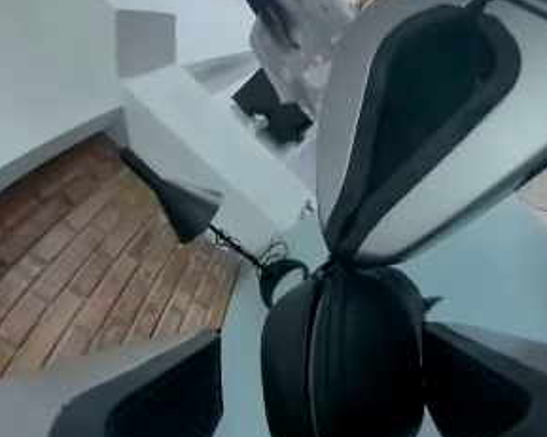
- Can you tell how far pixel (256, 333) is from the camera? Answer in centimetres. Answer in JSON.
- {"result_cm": 70}
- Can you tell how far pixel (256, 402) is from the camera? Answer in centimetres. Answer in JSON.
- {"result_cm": 53}
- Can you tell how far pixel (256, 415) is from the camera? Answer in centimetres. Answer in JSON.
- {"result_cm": 50}
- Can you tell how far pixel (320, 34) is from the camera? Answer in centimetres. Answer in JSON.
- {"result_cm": 92}
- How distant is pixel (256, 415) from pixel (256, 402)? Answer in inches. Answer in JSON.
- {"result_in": 1}
